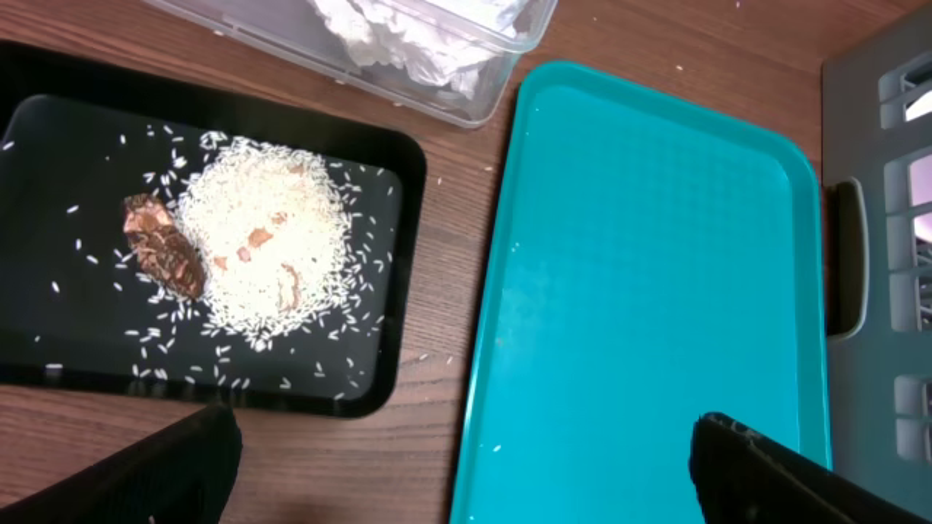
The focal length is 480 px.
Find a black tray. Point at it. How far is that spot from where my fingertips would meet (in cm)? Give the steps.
Where the fingertips would meet: pixel (462, 430), depth ≈ 9.5 cm
Black tray: pixel (60, 160), depth ≈ 29.3 cm
Forward = object depth - fingertip depth = 29.3 - 9.5 = 19.8 cm
Right of the fingertips ≈ -25.4 cm
Down from the fingertips ≈ -9.8 cm
Straight-line distance = √(forward² + right² + down²) = √(19.8² + (-25.4)² + (-9.8)²) = 33.7 cm
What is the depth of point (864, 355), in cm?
38.9
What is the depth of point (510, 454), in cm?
32.2
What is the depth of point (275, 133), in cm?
32.3
